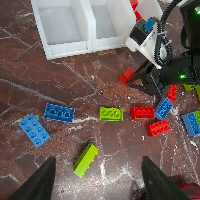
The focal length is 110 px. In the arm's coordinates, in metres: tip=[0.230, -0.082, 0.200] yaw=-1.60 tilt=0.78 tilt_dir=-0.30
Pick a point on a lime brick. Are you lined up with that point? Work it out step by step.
Lime brick: pixel (85, 160)
Spot straight below the gripper: (76, 144)
Offset right in the image ~ 0.018 m
Offset up in the image ~ -0.027 m
Image right, in the arm's axes = (cos(yaw), sin(yaw)) = (cos(-1.60), sin(-1.60)) = (-0.029, -1.000)
Image up, in the arm's axes = (-sin(yaw), cos(yaw)) = (1.000, -0.029)
Move = offset right * image right + offset up * image up = 0.018 * (-0.029, -1.000) + (-0.027) * (1.000, -0.029) = (-0.028, -0.017) m
Target = tip + move = (0.230, -0.082) + (-0.028, -0.017) = (0.202, -0.099) m
Length of the move = sqrt((-0.028)**2 + (-0.017)**2) = 0.033 m
Lined up (within 0.02 m)? 0.033 >= 0.02, so no
